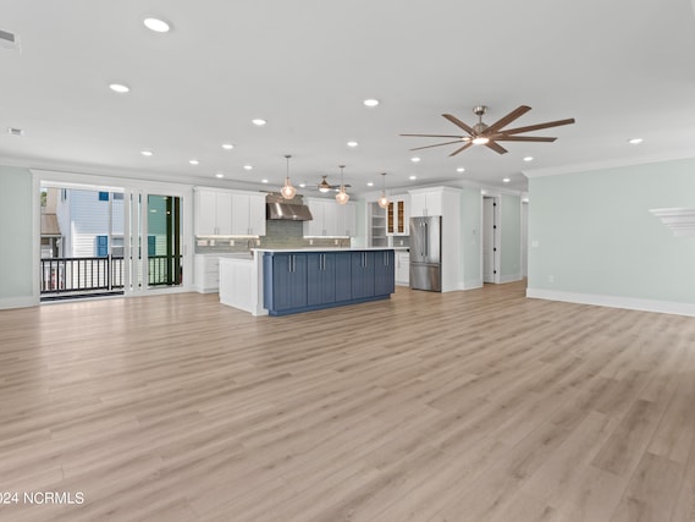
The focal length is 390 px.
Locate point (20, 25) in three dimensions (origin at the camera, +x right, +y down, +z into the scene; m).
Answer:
(-2.20, -1.59, 2.72)

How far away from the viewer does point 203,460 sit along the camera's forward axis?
2109mm

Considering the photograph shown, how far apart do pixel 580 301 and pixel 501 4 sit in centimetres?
643

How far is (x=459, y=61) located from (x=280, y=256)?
3936mm

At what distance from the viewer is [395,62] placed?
10.4 feet

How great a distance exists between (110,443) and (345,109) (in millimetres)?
3638

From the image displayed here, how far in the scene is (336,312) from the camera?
6.49 meters

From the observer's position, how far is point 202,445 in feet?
7.42

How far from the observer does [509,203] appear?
10.8 m

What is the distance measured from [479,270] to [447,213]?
1.89 m

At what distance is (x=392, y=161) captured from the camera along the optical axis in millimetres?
7039

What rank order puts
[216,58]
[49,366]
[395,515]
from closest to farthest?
[395,515]
[216,58]
[49,366]

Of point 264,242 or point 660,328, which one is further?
point 264,242

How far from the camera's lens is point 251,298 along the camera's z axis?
6.46 meters

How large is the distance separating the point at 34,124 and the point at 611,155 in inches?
333

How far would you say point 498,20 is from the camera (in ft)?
8.27

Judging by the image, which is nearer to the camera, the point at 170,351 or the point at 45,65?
the point at 45,65

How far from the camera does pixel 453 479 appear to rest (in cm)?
189

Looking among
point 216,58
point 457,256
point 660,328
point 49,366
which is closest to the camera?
point 216,58

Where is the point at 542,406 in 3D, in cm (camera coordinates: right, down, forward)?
(140, 104, 271)

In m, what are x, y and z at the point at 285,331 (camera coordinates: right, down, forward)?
(-0.80, 0.92, 5.09)

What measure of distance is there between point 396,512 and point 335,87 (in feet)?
11.2

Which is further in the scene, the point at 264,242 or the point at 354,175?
the point at 264,242
